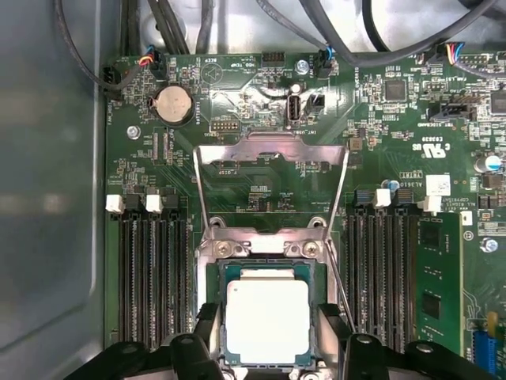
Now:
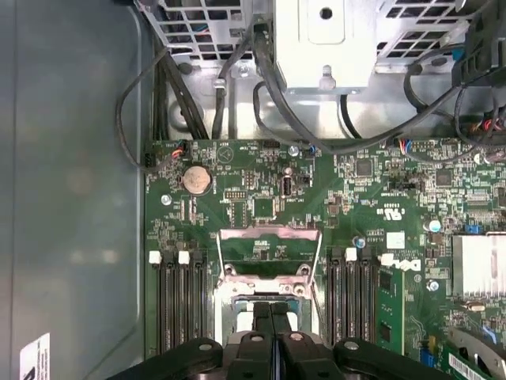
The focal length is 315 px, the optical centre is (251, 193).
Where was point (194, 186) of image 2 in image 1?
[171, 112]
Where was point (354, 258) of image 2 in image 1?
[387, 203]
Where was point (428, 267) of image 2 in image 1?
[482, 221]
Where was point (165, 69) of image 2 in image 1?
out of view
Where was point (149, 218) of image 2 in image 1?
[110, 157]
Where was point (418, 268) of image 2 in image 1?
[469, 222]
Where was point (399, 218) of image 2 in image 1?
[443, 155]
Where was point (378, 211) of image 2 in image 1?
[414, 147]
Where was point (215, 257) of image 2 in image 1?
[198, 207]
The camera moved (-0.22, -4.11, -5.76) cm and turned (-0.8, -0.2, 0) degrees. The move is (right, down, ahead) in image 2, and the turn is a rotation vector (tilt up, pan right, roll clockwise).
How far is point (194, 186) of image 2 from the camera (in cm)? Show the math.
Match in image 1: (171, 112)
Lens distortion: small
Corrected for the turn = (171, 112) rotated by (0.8, 0.2, 0) degrees = (172, 107)
Shift in y = 107 - 186 = -79 px
Pixels from centre = 107 - 193 = -86 px
Depth = (focal length * move down - pixels from centre * move ahead) / shift = (315 * (-4.11) - (-86) * (-5.76)) / (-79) = (-1294.65 - 495.36) / (-79) = -1790.01 / (-79) = 22.7 cm
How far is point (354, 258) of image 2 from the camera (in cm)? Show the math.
Match in image 1: (387, 203)
Lens distortion: small
Corrected for the turn = (387, 203) rotated by (0.8, 0.2, 0) degrees = (388, 199)
Shift in y = 199 - 258 = -59 px
Pixels from centre = 199 - 193 = 6 px
Depth = (focal length * move down - pixels from centre * move ahead) / shift = (315 * (-4.11) - 6 * (-5.76)) / (-59) = (-1294.65 - (-34.56)) / (-59) = -1260.09 / (-59) = 21.4 cm
